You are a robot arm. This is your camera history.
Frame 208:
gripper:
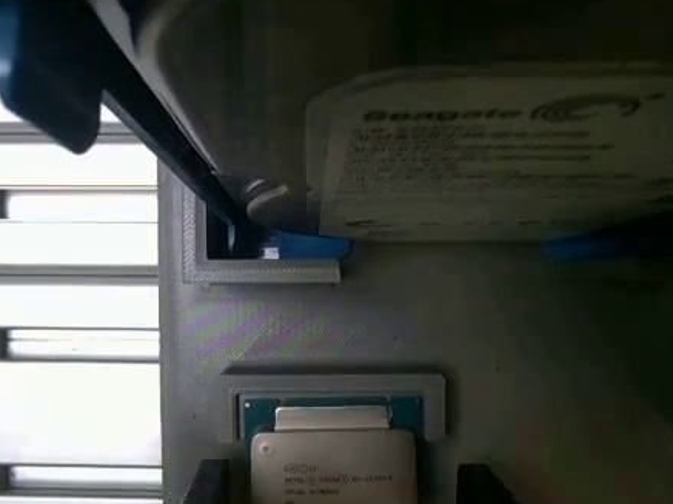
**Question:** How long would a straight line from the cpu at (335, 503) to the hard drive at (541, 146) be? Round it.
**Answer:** approximately 0.11 m

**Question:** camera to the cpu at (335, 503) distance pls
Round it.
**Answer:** approximately 0.15 m

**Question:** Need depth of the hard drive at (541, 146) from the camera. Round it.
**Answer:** approximately 0.06 m

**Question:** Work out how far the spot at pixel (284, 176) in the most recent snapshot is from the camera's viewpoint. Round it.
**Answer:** approximately 0.08 m

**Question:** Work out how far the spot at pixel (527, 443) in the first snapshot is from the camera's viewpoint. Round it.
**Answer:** approximately 0.16 m

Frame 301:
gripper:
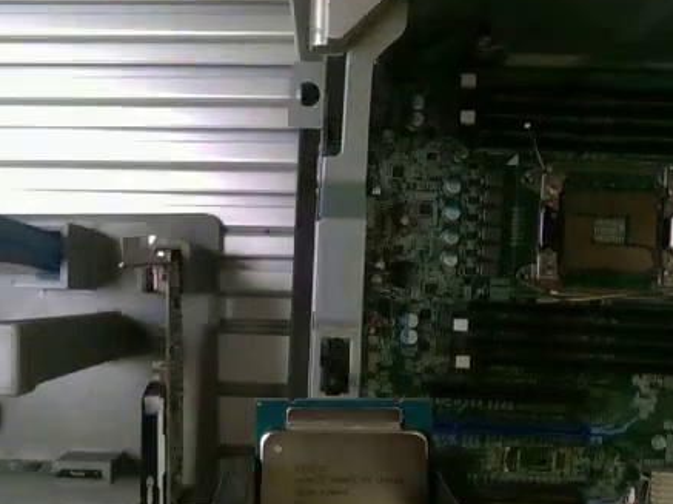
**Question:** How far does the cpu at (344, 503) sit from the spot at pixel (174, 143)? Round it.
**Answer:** approximately 0.30 m

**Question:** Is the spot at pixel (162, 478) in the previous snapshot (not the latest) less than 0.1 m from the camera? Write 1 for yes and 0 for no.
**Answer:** 0

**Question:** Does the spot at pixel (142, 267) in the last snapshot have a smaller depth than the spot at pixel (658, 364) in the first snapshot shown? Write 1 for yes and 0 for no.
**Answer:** 0

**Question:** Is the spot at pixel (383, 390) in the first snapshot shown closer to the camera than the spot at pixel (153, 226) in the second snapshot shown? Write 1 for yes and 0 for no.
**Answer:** 1

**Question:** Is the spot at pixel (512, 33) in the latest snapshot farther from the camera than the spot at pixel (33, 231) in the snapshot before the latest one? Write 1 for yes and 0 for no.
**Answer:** 1

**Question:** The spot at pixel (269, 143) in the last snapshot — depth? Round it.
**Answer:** approximately 0.38 m

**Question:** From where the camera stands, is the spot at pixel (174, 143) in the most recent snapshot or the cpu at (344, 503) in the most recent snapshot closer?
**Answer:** the cpu at (344, 503) in the most recent snapshot

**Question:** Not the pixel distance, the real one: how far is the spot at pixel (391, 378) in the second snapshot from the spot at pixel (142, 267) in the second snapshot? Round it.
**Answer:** approximately 0.16 m

